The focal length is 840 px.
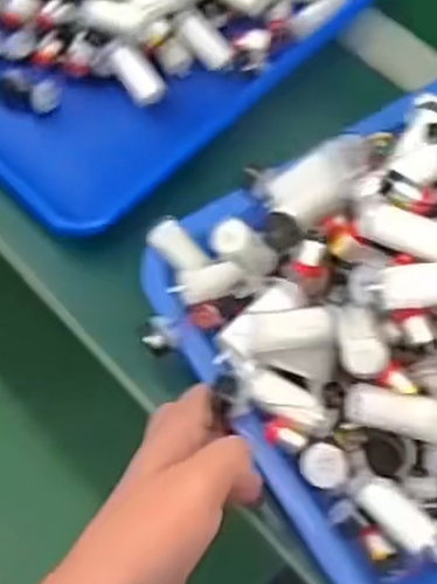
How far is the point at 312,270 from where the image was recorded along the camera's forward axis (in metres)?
0.461

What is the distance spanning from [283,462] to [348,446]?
0.147 feet

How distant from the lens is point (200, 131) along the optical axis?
59.5 cm

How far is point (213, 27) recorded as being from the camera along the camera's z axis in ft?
2.018

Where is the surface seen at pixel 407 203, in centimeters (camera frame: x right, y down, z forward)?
(9.7, -4.6, 43.0)

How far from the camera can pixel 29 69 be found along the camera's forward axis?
615 mm

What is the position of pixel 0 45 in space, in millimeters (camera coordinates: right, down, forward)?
(-164, -186, 626)

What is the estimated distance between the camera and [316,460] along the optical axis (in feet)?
1.406

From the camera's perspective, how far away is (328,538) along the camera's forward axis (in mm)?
458

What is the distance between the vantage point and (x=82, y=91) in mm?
632

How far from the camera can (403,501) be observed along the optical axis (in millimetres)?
441

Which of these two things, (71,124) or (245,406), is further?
(71,124)

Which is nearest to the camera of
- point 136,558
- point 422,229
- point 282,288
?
point 136,558

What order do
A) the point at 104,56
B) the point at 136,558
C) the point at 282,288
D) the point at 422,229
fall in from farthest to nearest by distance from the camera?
the point at 104,56, the point at 282,288, the point at 422,229, the point at 136,558

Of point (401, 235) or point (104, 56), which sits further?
point (104, 56)

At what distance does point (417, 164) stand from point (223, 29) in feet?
0.811

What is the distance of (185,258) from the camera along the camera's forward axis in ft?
1.639

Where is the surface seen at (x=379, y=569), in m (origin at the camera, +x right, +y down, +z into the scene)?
(0.087, 0.149, 0.465)

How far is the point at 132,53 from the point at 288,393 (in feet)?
0.885

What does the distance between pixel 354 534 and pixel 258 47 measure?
351 millimetres

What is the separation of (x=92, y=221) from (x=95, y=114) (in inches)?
4.51

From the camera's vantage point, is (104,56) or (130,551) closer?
(130,551)

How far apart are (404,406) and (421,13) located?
59.0 cm
